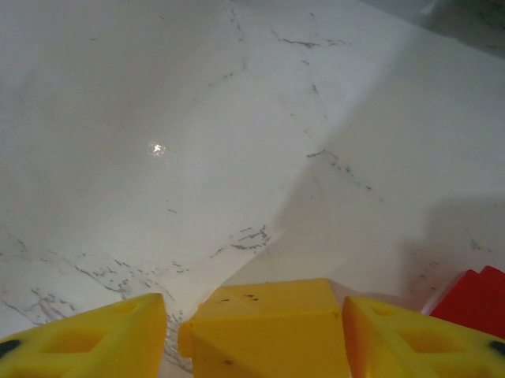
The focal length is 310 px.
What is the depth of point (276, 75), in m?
0.11
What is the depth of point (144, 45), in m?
0.12
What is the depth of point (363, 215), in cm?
10.4
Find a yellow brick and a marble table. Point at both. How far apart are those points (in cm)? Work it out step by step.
Yellow brick: at (264, 330), depth ≈ 8.0 cm
Marble table: at (198, 118), depth ≈ 11.2 cm
Difference in the image plane ≈ 6.6 cm
Depth difference = 11.2 - 8.0 = 3.2 cm
Straight-line distance = √(difference in the image plane² + depth difference²) = √(6.6² + 3.2²) = 7.3 cm
